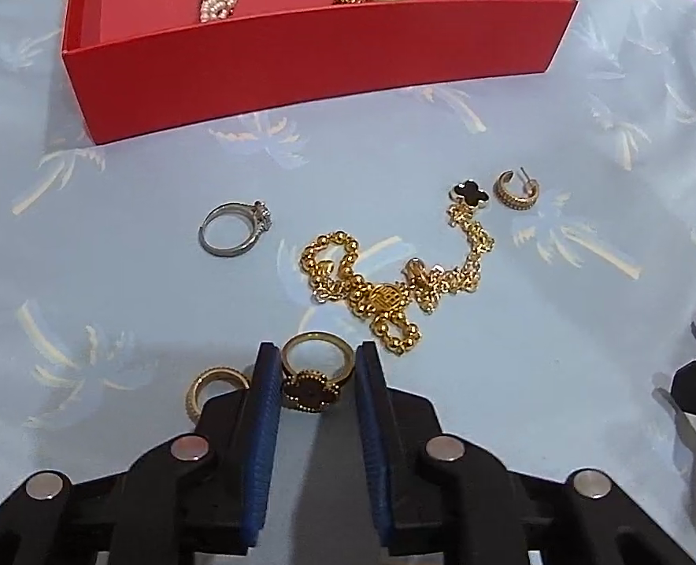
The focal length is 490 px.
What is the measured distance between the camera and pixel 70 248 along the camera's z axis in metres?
0.15

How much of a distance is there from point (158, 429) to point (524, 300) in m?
0.12

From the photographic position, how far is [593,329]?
14.9cm

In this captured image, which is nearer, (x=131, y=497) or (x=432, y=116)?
(x=131, y=497)

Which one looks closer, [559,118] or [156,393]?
[156,393]

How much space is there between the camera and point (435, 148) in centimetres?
19.2

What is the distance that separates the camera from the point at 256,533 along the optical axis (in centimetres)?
7.3

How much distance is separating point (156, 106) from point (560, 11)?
20.0cm

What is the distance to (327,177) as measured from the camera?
0.581 ft

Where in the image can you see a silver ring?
(235, 229)

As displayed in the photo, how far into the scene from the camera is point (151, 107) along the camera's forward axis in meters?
0.17

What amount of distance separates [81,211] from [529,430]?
16.7 cm

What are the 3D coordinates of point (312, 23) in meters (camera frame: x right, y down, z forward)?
(-0.012, -0.098, 0.165)

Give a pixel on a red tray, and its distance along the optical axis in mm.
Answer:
[307,65], 184 mm

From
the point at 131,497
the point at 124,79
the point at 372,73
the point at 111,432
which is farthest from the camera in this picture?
the point at 372,73

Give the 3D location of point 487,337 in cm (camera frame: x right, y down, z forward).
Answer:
(4.3, 1.8, 14.5)

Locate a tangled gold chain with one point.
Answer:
(394,291)

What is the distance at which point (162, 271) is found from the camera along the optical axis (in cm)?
14.7

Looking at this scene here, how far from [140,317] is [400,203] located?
98 mm

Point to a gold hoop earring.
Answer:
(516, 189)

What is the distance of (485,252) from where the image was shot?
0.537 ft

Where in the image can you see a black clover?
(468,195)
